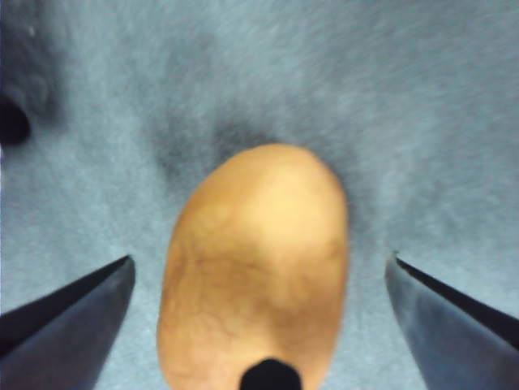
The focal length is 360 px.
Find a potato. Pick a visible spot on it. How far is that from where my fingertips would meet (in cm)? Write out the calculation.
Where the fingertips would meet: pixel (268, 281), depth ≈ 12.3 cm
Potato: pixel (255, 261), depth ≈ 9.5 cm
Ahead = object depth - fingertip depth = 9.5 - 12.3 = -2.8 cm
Right of the fingertips ≈ -0.4 cm
Down from the fingertips ≈ -1.2 cm
Distance = √(ahead² + right² + down²) = √((-2.8)² + (-0.4)² + (-1.2)²) = 3.1 cm
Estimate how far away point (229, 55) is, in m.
0.146
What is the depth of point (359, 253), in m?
0.147
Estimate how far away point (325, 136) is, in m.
0.143
